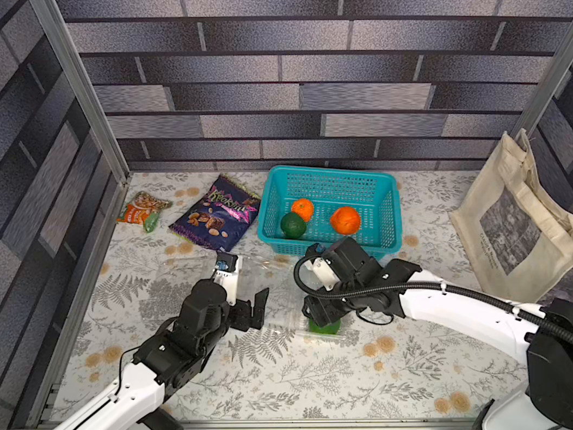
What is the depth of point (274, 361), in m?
0.872
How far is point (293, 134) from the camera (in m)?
1.172
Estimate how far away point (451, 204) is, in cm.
116.3
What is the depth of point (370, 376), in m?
0.854
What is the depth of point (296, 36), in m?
0.951
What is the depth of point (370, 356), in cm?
87.8
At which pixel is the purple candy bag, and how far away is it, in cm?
(219, 218), 105.5 cm
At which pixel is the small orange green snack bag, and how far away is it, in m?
(145, 209), 1.091 m
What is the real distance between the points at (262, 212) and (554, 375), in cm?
70.8
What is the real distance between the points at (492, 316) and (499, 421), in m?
0.229
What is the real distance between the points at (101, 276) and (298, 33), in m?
0.782
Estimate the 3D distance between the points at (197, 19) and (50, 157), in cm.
46.6
